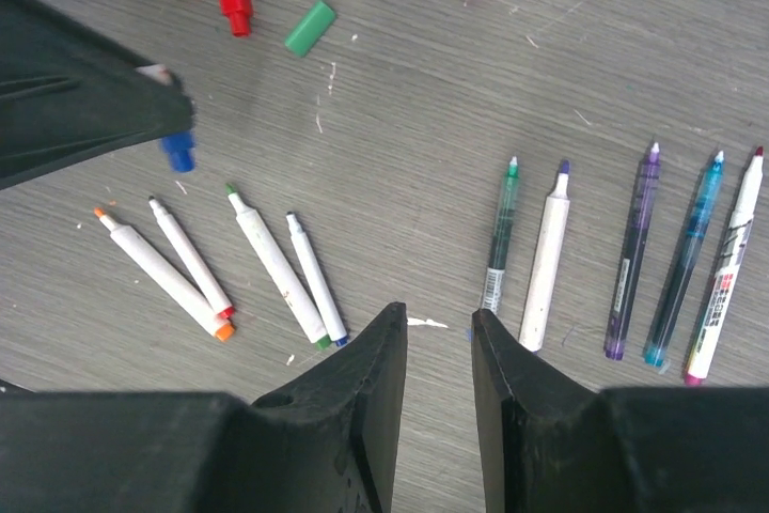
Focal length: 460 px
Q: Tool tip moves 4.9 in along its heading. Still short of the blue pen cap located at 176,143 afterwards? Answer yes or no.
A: no
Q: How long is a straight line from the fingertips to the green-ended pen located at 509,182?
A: 4.9 in
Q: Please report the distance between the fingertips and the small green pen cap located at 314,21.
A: 7.4 in
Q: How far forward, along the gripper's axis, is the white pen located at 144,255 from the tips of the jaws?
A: 4.0 in
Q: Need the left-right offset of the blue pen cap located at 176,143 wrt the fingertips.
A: 4.0 in left
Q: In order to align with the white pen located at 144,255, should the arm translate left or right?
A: left
